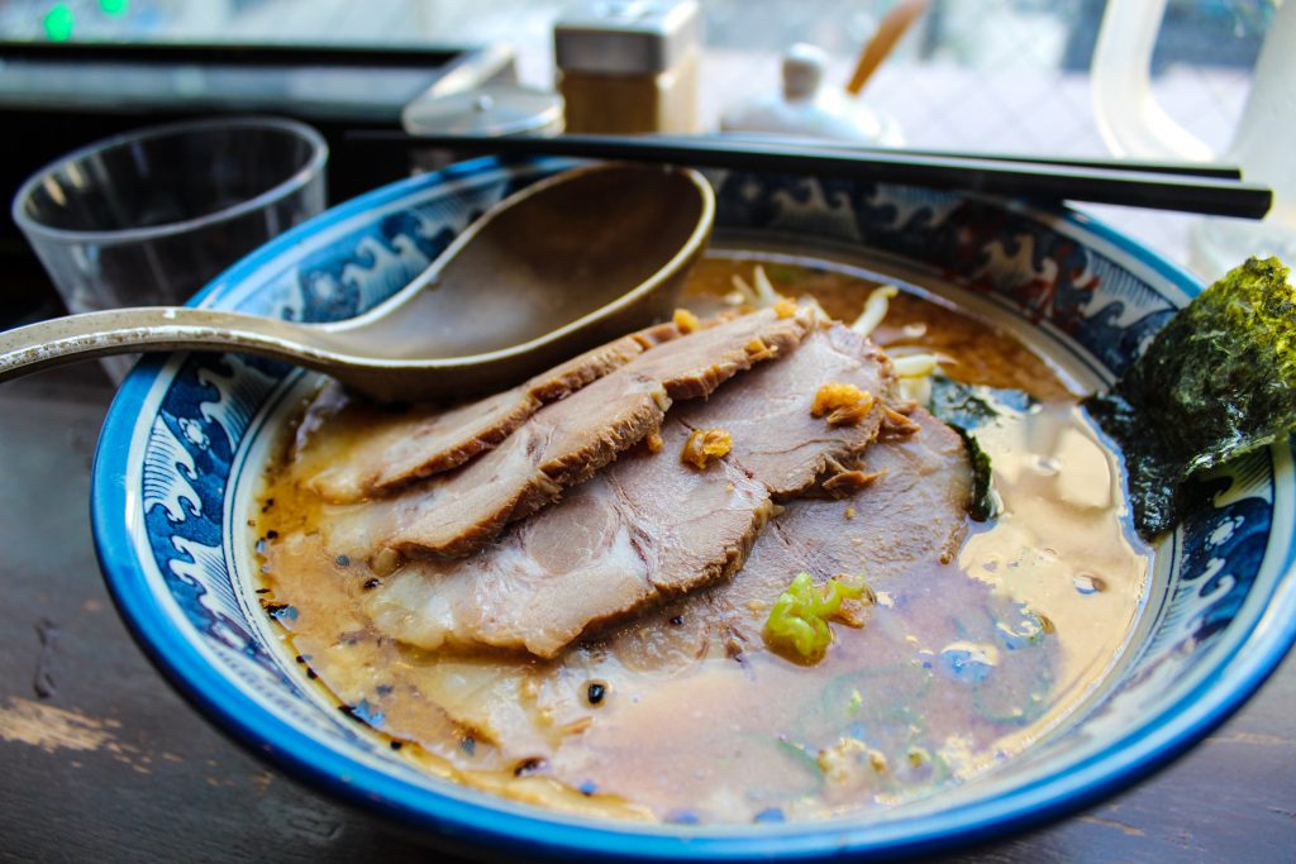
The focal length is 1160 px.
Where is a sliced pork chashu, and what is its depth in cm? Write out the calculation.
Pixel: (741, 602)
Endpoints: (466, 726), (968, 483)
Size in the image = √((968 - 466)² + (726 - 483)²) = 558 px
True size ≈ 10.0 cm
Distance = focal length · true size / size in the image = 1160 · 10.0 / 558 = 20.8 cm
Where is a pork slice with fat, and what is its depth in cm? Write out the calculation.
Pixel: (629, 529)
Endpoints: (408, 641), (885, 373)
Size in the image = √((885 - 408)² + (641 - 373)²) = 547 px
True size ≈ 9.7 cm
Distance = focal length · true size / size in the image = 1160 · 9.7 / 547 = 20.6 cm
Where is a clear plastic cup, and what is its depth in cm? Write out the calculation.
Pixel: (168, 209)
Endpoints: (37, 253), (327, 152)
Size in the image = √((327 - 37)² + (253 - 152)²) = 307 px
True size ≈ 8.0 cm
Distance = focal length · true size / size in the image = 1160 · 8.0 / 307 = 30.2 cm
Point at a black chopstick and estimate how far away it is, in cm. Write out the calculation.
Pixel: (884, 168)
Endpoints: (346, 137), (1266, 195)
Size in the image = √((1266 - 346)² + (195 - 137)²) = 922 px
True size ≈ 20.4 cm
Distance = focal length · true size / size in the image = 1160 · 20.4 / 922 = 25.7 cm
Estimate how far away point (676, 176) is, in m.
0.281
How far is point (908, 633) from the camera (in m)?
0.202
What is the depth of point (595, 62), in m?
0.310
